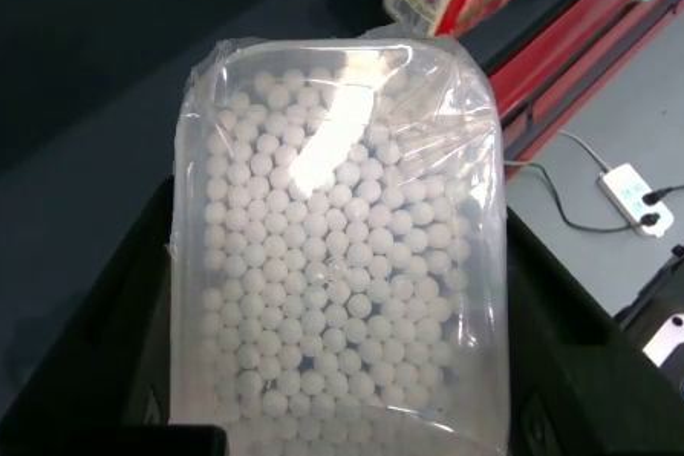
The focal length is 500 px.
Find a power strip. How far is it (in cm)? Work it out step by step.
Position in the image: (622, 182)
Edge pixels: (611, 170), (662, 233)
Size in the image = √((662 - 611)² + (233 - 170)²) = 81 px
Actual size ≈ 18.9 cm
Distance from the camera = focal length × actual size / size in the image = 500 × 18.9 / 81 = 116.7 cm
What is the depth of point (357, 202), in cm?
10.9
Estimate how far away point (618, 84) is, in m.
1.360
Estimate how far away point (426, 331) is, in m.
0.106
